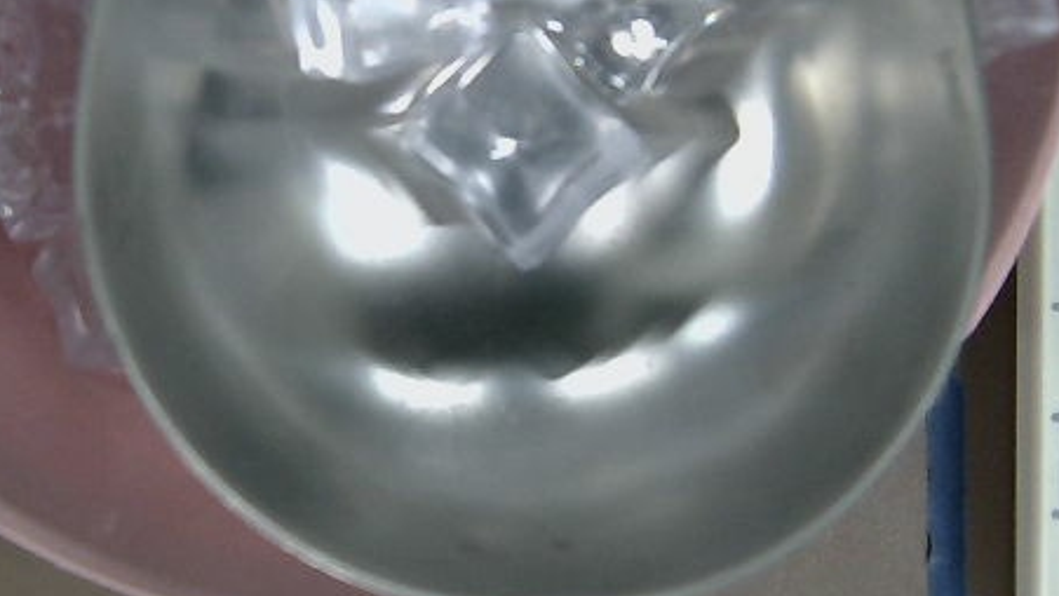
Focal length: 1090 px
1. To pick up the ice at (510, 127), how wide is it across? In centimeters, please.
3
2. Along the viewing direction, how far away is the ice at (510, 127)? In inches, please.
6
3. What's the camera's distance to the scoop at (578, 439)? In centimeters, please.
15
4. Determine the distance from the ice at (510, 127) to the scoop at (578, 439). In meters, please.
0.05
